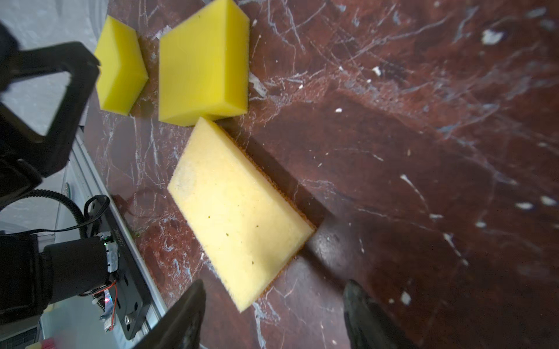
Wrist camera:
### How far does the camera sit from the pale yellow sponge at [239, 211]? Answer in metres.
0.128

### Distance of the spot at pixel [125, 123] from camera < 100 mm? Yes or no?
No.

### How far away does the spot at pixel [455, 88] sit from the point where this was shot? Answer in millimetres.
88

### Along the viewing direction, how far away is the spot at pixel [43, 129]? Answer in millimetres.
396

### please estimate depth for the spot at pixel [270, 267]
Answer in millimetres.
115

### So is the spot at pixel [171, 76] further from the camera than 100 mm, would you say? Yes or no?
Yes.

